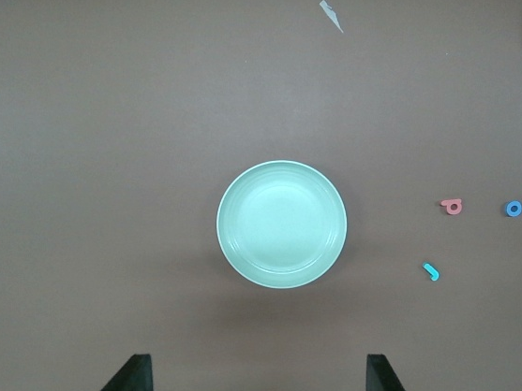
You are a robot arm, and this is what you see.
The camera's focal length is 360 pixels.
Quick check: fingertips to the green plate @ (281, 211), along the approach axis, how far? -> 0.412 metres.
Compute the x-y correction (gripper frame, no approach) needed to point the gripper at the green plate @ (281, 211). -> Right by 0.007 metres, up by 0.047 metres.
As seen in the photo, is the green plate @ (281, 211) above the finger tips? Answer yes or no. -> Yes.
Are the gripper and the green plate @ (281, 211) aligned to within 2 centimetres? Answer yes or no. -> No.
